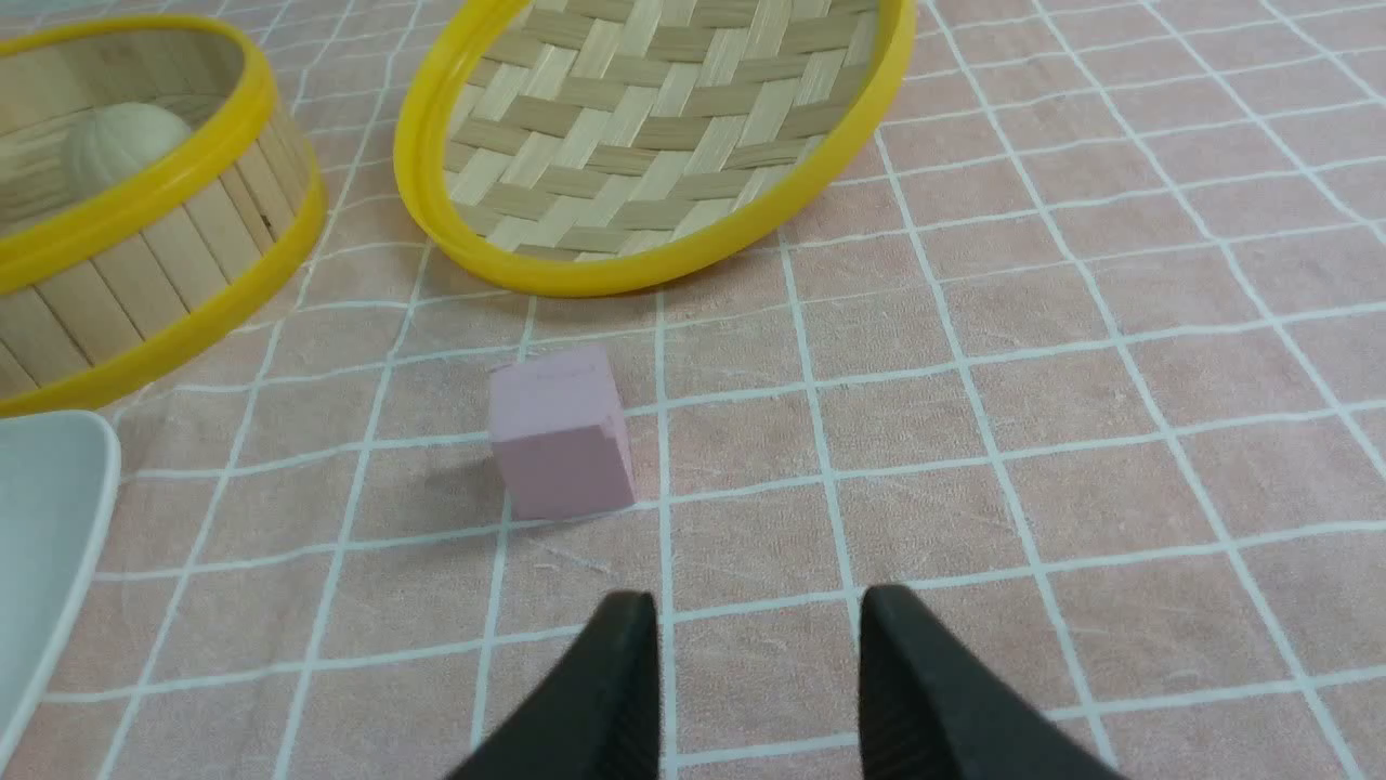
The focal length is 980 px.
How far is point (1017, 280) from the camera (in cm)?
33.6
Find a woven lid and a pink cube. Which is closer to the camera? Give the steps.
Woven lid: at (650, 131), depth ≈ 41.2 cm
Pink cube: at (559, 432), depth ≈ 26.4 cm
Comparison: 26.4 < 41.2
Closer to the camera: pink cube
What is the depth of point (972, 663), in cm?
9.4
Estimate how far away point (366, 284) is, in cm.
39.1
